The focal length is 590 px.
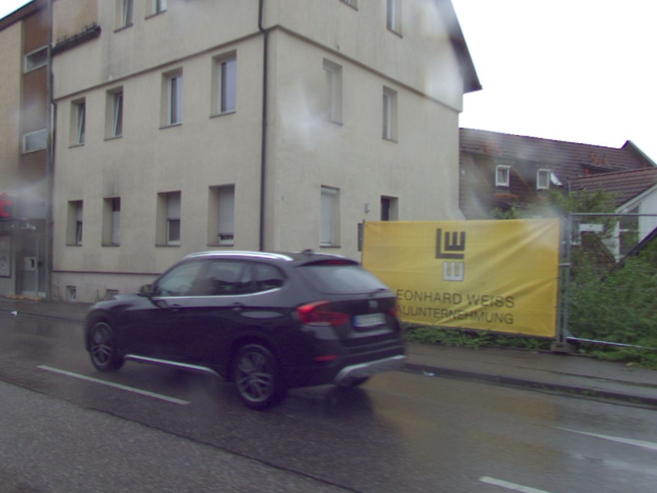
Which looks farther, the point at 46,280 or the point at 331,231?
the point at 46,280

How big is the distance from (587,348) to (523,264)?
152cm

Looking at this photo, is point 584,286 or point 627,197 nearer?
point 584,286

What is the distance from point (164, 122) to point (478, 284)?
29.0ft

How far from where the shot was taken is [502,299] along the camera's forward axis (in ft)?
32.0

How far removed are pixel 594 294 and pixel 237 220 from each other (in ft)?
22.6

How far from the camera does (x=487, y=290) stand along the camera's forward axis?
9.99 metres

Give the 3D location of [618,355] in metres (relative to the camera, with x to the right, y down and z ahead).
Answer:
(4.07, 1.50, 9.02)

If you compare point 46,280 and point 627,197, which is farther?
point 627,197

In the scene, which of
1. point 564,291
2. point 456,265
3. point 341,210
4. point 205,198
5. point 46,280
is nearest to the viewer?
point 564,291

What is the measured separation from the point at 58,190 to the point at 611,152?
3498 cm

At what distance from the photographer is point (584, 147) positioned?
39.4 meters

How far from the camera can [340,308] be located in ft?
17.0

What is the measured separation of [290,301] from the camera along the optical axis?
5628mm

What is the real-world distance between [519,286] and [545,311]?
516 mm

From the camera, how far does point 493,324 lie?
9747mm

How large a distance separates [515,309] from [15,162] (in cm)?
1706

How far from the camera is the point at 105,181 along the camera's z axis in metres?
15.8

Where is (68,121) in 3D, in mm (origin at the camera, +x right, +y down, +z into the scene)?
(-7869, -3676, 17158)

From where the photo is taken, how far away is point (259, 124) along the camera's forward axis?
12526 millimetres

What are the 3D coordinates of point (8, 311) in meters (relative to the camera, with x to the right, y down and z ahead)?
(-8.86, 1.74, 15.54)

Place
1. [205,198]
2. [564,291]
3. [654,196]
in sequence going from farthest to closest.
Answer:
1. [654,196]
2. [205,198]
3. [564,291]

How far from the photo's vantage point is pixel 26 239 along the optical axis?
18856mm
